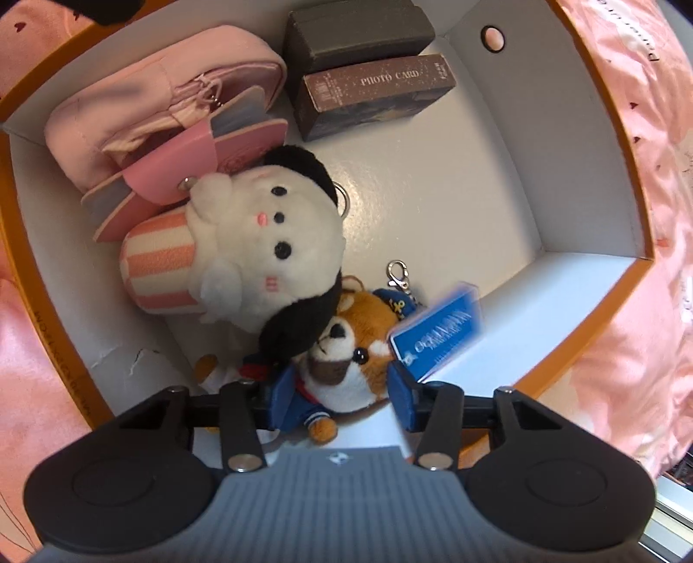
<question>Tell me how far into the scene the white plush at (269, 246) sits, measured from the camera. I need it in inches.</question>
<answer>5in</answer>
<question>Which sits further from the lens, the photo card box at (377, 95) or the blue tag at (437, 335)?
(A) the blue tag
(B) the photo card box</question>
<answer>(A)</answer>
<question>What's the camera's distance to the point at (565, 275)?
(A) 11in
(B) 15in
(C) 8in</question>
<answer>(C)</answer>
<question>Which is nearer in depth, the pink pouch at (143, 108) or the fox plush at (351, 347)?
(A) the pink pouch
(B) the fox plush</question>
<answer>(A)</answer>
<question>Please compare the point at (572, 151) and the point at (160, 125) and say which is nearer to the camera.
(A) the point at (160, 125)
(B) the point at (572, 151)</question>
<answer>(A)</answer>
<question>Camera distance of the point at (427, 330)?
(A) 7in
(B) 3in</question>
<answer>(A)</answer>
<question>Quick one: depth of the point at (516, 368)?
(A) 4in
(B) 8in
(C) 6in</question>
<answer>(C)</answer>
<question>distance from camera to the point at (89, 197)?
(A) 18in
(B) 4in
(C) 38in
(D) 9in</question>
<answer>(B)</answer>
